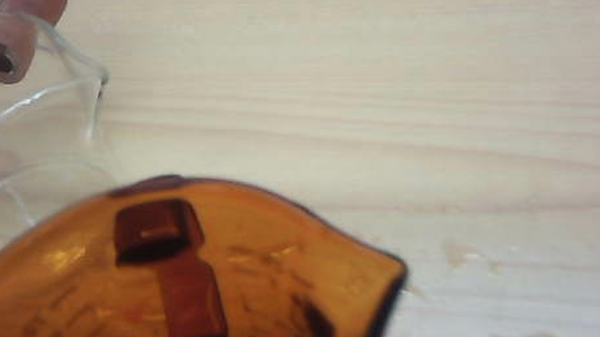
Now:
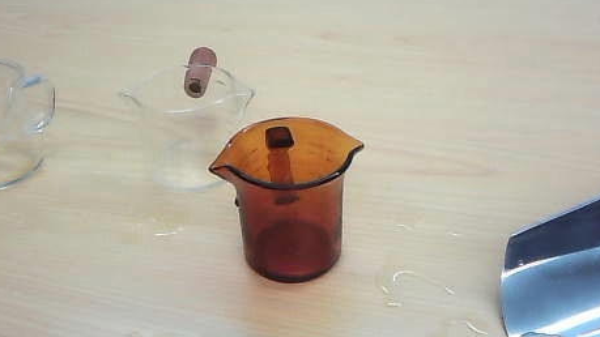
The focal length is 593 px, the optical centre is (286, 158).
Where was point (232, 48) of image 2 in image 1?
out of view
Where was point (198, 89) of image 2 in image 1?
[5, 65]
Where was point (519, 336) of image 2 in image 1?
out of view
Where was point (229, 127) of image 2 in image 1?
[64, 162]
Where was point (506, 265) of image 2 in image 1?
out of view
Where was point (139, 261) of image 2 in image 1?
out of view
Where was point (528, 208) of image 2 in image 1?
out of view
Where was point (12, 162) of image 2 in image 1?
out of view
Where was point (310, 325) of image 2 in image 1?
out of view
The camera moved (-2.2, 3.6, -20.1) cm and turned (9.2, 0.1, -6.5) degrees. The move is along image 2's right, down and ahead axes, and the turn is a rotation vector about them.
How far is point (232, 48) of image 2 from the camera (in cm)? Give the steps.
Same point in image 1: out of view, so can't triangulate
Depth by eye ~ 51.3 cm
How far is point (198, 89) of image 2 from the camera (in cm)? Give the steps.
Same point in image 1: (5, 65)
Lens distortion: small
Without the rotation = (5, 65) rotated by (-9.2, -0.1, 6.5) degrees = (15, 130)
Parallax in x = 15 - 198 = -183 px
Pixels from centre = 15 - 286 = -271 px
Depth = (focal length * move right - pixels from centre * move ahead) / parallax = (593 * (-2.2) - (-271) * (-20.1)) / (-183) = (-1304.6 - 5447.1) / (-183) = -6751.7 / (-183) = 36.9 cm
